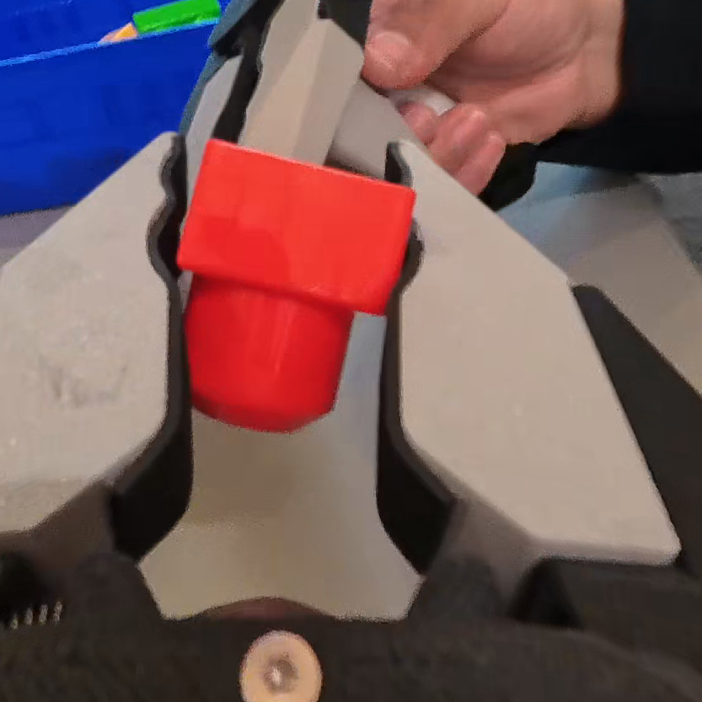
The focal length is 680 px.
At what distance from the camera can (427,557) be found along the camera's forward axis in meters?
0.08

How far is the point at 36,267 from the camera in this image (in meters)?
0.09

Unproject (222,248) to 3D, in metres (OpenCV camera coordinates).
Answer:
(-0.018, -0.015, 0.093)

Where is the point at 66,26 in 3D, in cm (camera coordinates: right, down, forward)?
(-23.5, -26.7, 49.6)

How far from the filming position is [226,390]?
0.10m

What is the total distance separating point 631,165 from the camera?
32.0 centimetres

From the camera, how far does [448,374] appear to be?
8.3 cm

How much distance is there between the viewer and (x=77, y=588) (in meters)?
0.06

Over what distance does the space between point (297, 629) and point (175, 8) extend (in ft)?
1.64

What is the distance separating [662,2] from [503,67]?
8.5 cm

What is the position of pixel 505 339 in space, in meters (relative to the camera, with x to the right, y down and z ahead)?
(0.019, -0.003, 0.088)

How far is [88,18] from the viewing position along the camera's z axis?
49.2 cm

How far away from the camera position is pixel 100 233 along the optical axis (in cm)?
9.7

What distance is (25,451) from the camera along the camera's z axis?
7.1cm
